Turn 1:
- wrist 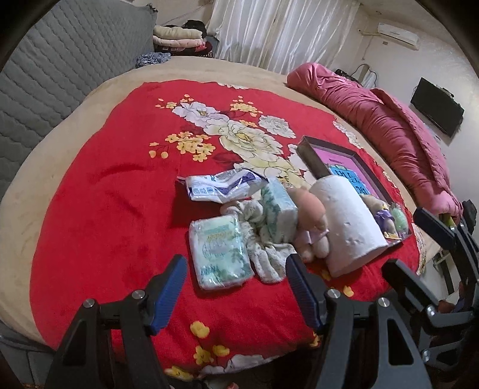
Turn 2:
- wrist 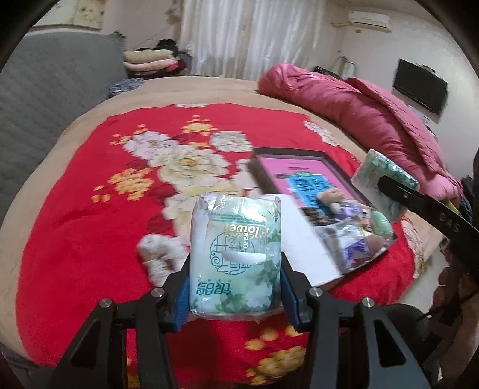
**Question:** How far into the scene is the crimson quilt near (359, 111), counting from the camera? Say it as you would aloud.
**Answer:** Six hundred forty-seven millimetres

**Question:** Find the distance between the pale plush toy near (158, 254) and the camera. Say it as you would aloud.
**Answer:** One hundred ninety millimetres

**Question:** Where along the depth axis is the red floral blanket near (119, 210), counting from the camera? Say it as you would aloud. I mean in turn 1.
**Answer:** One hundred ninety-four millimetres

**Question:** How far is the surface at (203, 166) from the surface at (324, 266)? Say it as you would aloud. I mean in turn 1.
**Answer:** Two hundred thirty-six millimetres

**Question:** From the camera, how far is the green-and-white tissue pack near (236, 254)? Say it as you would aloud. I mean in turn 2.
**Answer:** Ninety-seven millimetres

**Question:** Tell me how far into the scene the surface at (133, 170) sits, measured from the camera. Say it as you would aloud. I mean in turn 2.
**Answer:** Three hundred twenty-nine millimetres

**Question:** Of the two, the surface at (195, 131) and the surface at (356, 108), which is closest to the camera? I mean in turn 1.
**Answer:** The surface at (195, 131)

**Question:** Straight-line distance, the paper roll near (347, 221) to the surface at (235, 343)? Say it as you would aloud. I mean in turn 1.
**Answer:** One hundred eighty-seven millimetres

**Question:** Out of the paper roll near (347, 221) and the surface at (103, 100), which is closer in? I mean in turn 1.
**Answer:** The paper roll near (347, 221)

